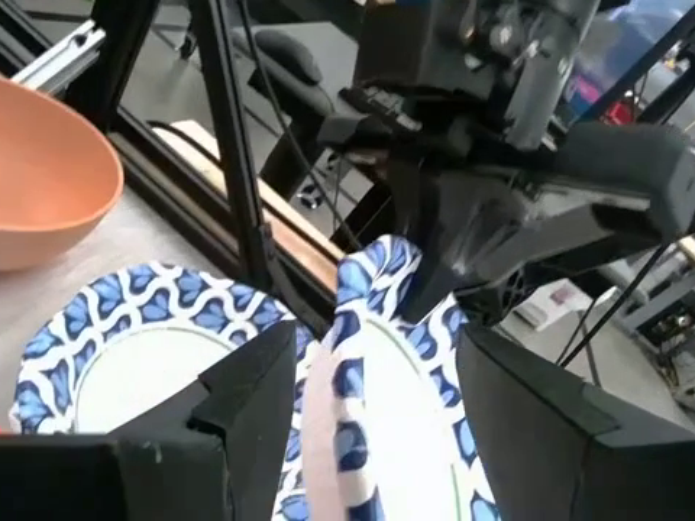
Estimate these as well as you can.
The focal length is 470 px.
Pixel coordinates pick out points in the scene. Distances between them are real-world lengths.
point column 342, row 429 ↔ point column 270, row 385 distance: 4.6 centimeters.
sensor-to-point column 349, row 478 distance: 11.2 centimeters.
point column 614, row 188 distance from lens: 18.6 centimeters.
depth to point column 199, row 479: 4.9 centimeters.
